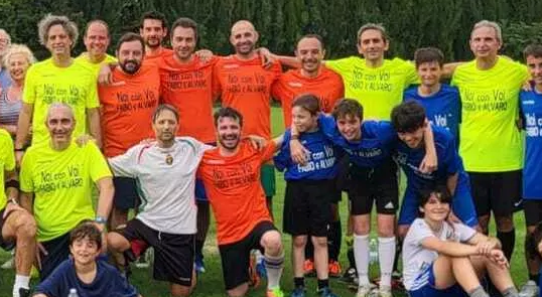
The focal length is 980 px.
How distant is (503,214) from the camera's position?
7.12 meters

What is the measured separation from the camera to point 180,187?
22.0 ft

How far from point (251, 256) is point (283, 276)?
0.67m

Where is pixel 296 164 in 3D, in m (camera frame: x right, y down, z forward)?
(0.17, 0.11, 6.75)

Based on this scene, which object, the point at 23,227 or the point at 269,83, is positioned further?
the point at 269,83

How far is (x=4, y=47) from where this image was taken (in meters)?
8.02

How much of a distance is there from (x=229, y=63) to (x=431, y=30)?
36.3 m

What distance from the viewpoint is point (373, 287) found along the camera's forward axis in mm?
6864

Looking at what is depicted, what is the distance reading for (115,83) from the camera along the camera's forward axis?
282 inches

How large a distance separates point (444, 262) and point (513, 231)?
117cm

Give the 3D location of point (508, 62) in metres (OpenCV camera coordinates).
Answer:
(1.67, -0.61, 7.21)

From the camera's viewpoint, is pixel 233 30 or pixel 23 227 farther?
pixel 233 30

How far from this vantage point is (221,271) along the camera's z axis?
7781mm

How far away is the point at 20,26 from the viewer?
37328mm

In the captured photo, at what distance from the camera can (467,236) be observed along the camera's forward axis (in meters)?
6.43

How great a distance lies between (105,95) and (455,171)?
100 inches

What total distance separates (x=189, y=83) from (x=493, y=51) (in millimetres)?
2182

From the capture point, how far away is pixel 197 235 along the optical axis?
734cm

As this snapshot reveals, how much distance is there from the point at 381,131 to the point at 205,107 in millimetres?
1488

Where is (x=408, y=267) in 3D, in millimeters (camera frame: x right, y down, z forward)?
(885, 771, 6589)
